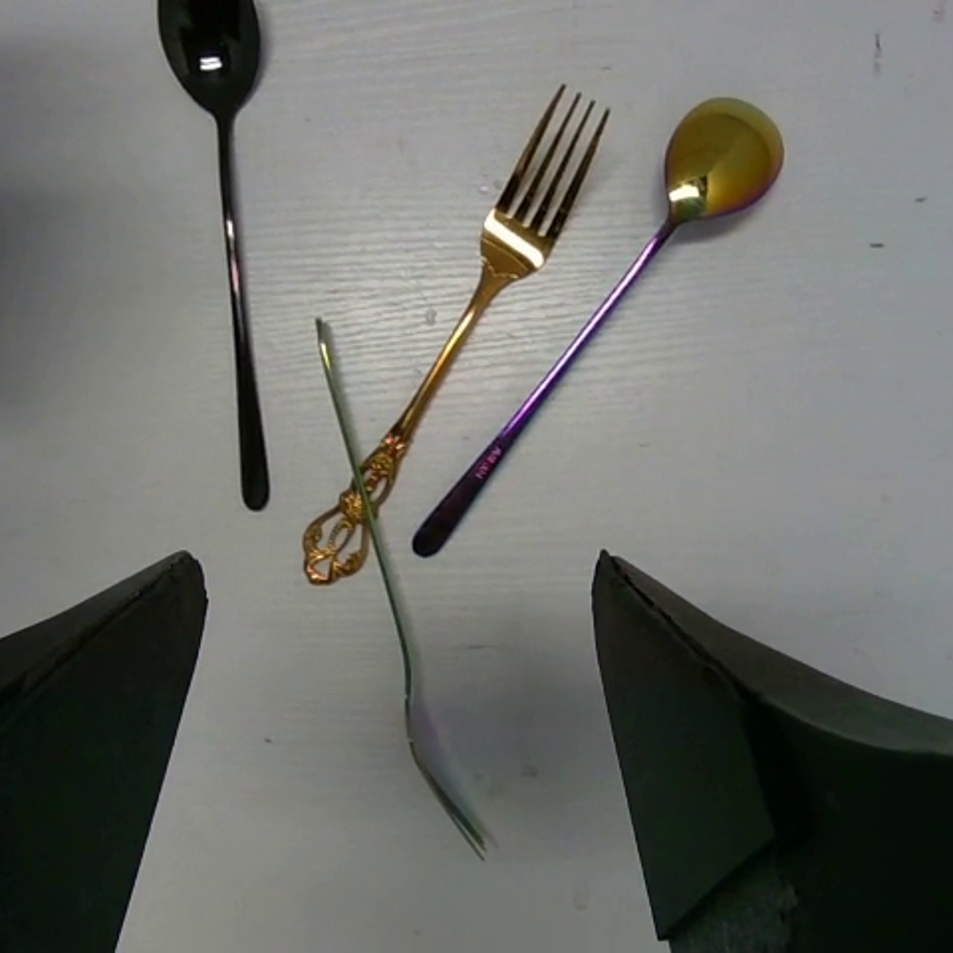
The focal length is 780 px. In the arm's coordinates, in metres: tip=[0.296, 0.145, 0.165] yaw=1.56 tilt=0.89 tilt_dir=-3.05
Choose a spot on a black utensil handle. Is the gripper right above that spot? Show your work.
Black utensil handle: at (449, 515)
Spot straight below the gripper: (463, 530)
Error right in the picture ≈ -0.005 m
Error up in the picture ≈ 0.006 m
Picture right, in the arm's axes = (cos(yaw), sin(yaw)) = (cos(1.56), sin(1.56)) = (0.011, 1.000)
Picture up, in the arm's axes = (-sin(yaw), cos(yaw)) = (-1.000, 0.011)
Move = error right × picture right + error up × picture up = -0.005 × (0.011, 1.000) + 0.006 × (-1.000, 0.011) = (-0.006, -0.005) m
New position = tip + move = (0.296, 0.145) + (-0.006, -0.005) = (0.290, 0.140) m
Length of the move = √((-0.006)² + (-0.005)²) = 0.008 m
Lined up (within 0.02 m)? 0.008 < 0.02, so yes
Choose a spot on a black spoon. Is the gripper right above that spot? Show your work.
Black spoon: at (211, 38)
Spot straight below the gripper: (463, 530)
Error right in the picture ≈ -0.094 m
Error up in the picture ≈ 0.184 m
Picture right, in the arm's axes = (cos(yaw), sin(yaw)) = (cos(1.56), sin(1.56)) = (0.011, 1.000)
Picture up, in the arm's axes = (-sin(yaw), cos(yaw)) = (-1.000, 0.011)
Move = error right × picture right + error up × picture up = -0.094 × (0.011, 1.000) + 0.184 × (-1.000, 0.011) = (-0.185, -0.092) m
New position = tip + move = (0.296, 0.145) + (-0.185, -0.092) = (0.111, 0.053) m
Length of the move = √((-0.185)² + (-0.092)²) = 0.207 m
Lined up (within 0.02 m)? 0.207 ≥ 0.02, so no
